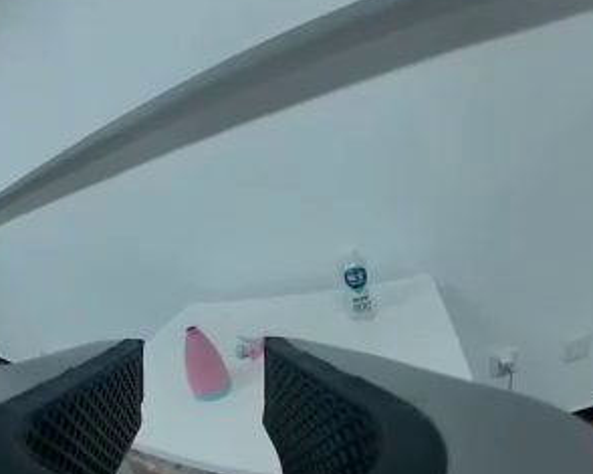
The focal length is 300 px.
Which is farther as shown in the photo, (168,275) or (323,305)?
(168,275)

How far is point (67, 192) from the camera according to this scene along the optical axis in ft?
3.884

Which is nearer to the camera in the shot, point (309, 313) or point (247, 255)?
point (309, 313)

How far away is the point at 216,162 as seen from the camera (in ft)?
3.138

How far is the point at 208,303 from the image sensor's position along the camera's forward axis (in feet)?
3.471

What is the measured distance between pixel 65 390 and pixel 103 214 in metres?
1.337

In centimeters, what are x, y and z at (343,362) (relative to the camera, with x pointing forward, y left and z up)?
(10.0, -1.6, -4.0)

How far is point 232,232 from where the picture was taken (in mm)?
1012

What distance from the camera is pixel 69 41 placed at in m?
0.793

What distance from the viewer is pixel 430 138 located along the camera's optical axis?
798 mm

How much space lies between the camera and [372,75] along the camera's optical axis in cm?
78.2

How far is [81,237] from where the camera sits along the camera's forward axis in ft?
4.029

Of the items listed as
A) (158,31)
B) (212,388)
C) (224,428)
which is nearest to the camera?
(224,428)

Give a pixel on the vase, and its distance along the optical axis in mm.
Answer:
(206, 366), 556 mm

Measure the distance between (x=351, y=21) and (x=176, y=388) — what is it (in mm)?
992

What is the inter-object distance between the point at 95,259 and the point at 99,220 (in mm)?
209

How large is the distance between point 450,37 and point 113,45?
40.14 inches

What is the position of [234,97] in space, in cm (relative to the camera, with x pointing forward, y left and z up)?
(88.1, 17.6, 43.4)
